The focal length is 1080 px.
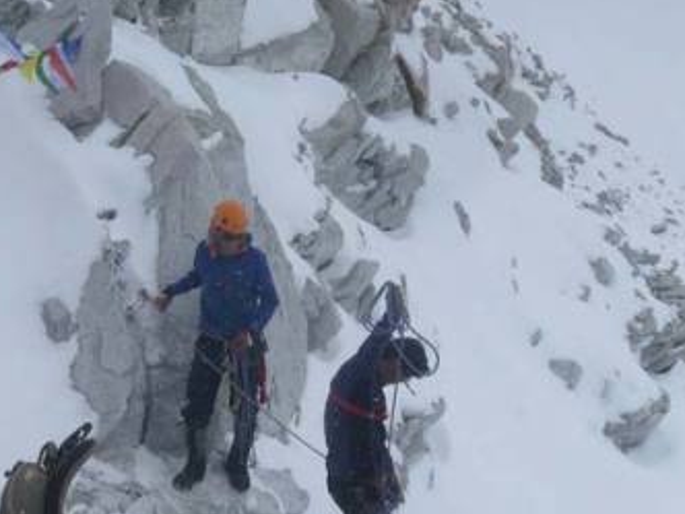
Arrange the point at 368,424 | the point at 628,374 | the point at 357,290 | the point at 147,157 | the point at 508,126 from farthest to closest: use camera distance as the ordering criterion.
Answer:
the point at 508,126
the point at 628,374
the point at 357,290
the point at 147,157
the point at 368,424

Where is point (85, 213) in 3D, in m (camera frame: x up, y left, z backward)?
(0.33, 1.97, -8.12)

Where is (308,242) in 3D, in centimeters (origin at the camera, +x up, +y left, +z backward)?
(15, 36, -1109)

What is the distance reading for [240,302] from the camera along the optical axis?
708cm

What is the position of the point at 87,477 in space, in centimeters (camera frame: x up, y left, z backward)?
(-141, 163, -679)

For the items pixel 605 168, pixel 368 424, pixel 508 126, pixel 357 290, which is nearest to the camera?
pixel 368 424

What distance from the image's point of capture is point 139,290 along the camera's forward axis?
7851 mm

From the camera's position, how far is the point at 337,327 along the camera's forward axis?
1046 cm

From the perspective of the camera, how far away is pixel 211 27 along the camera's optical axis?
565 inches

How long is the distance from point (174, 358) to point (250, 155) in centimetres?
389

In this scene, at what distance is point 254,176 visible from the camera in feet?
35.5

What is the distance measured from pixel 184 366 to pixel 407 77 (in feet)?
43.9

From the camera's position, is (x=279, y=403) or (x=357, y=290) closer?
(x=279, y=403)

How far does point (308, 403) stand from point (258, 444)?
1224mm

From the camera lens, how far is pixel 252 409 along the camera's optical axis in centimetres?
743

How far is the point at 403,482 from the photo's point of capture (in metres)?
9.62

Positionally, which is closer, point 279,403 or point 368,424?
point 368,424

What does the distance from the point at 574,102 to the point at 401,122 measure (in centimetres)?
2567

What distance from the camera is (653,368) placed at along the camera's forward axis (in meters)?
20.6

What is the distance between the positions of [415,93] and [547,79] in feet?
74.0

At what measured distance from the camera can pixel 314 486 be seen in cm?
833

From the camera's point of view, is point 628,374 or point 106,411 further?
point 628,374

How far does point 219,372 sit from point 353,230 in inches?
231
